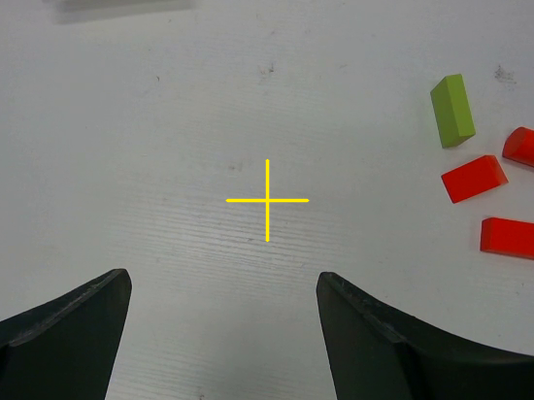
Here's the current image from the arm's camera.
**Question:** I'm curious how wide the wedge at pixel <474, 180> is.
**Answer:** Roughly 25 millimeters

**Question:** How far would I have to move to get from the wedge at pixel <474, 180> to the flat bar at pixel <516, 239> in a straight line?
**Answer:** Roughly 53 millimeters

